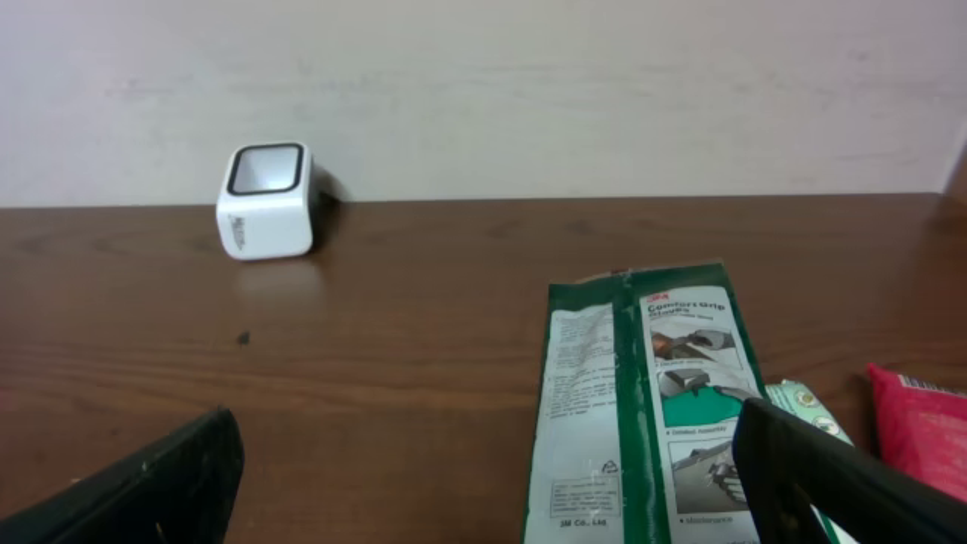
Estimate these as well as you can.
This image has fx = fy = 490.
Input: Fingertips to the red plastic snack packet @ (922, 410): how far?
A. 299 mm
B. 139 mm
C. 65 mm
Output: A. 299 mm
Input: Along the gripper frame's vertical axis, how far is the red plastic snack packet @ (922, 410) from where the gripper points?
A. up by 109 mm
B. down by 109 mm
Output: B. down by 109 mm
